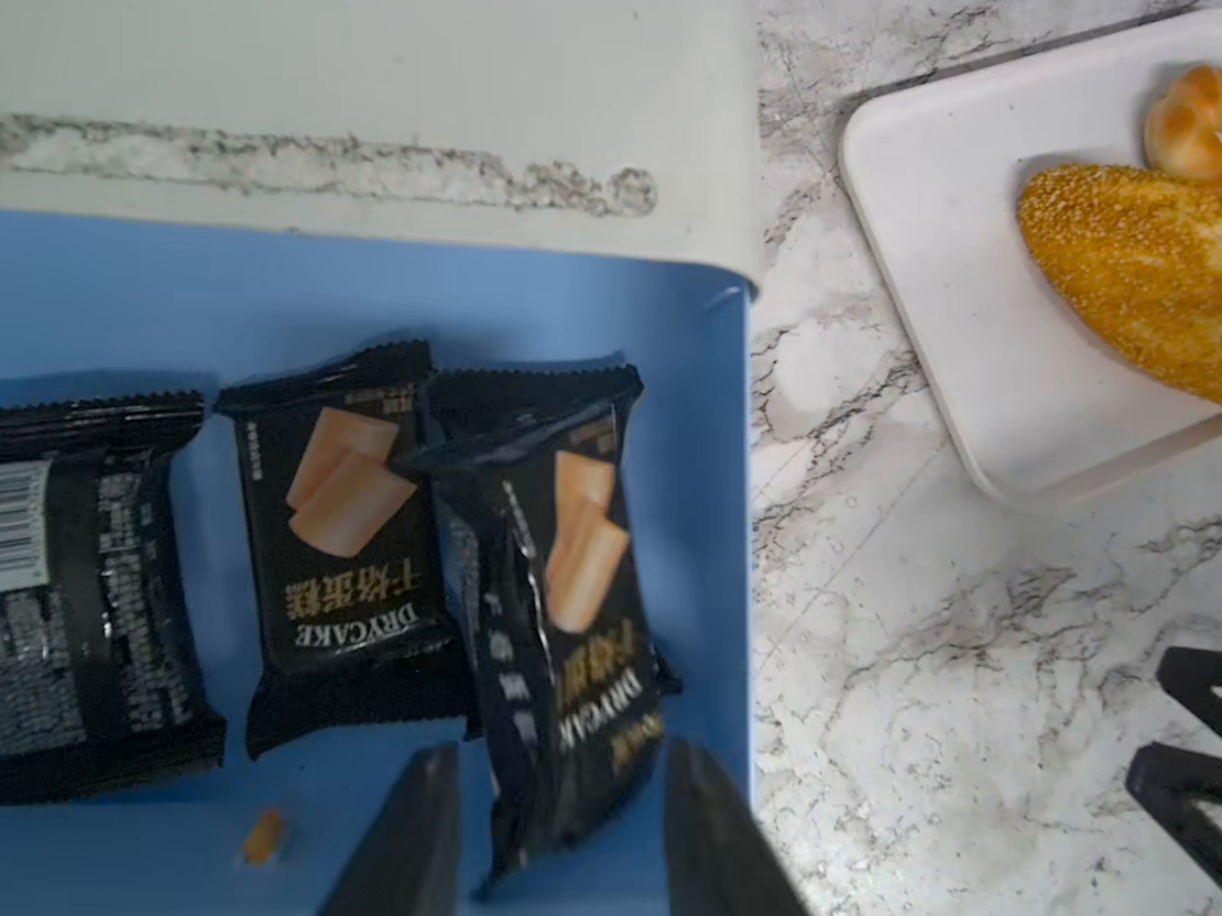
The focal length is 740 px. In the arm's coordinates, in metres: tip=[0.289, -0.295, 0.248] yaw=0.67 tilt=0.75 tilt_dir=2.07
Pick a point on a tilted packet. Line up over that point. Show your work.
Tilted packet: at (504, 608)
Where the gripper would land: (512, 719)
Gap right in the picture ≈ -0.001 m
Gap up in the picture ≈ 0.018 m
Picture right, in the arm's axes = (cos(yaw), sin(yaw)) = (cos(0.67), sin(0.67)) = (0.784, 0.621)
Picture up, in the arm's axes = (-sin(yaw), cos(yaw)) = (-0.621, 0.784)
Move = gap right × picture right + gap up × picture up = -0.001 × (0.784, 0.621) + 0.018 × (-0.621, 0.784) = (-0.012, 0.013) m
Goal = tip + move = (0.289, -0.295) + (-0.012, 0.013) = (0.277, -0.282) m
Distance to move = √((-0.012)² + 0.013²) = 0.018 m
Lined up before the move (within 0.02 m)? 0.018 < 0.02, so yes
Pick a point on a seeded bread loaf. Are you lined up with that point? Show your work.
Seeded bread loaf: at (1176, 297)
Where the gripper would land: (512, 719)
Gap right in the picture ≈ 0.330 m
Gap up in the picture ≈ 0.146 m
Picture right, in the arm's axes = (cos(yaw), sin(yaw)) = (cos(0.67), sin(0.67)) = (0.784, 0.621)
Picture up, in the arm's axes = (-sin(yaw), cos(yaw)) = (-0.621, 0.784)
Move = gap right × picture right + gap up × picture up = 0.330 × (0.784, 0.621) + 0.146 × (-0.621, 0.784) = (0.168, 0.319) m
Goal = tip + move = (0.289, -0.295) + (0.168, 0.319) = (0.457, 0.024) m
Distance to move = √(0.168² + 0.319²) = 0.361 m
Lined up (within 0.02 m)? 0.361 ≥ 0.02, so no
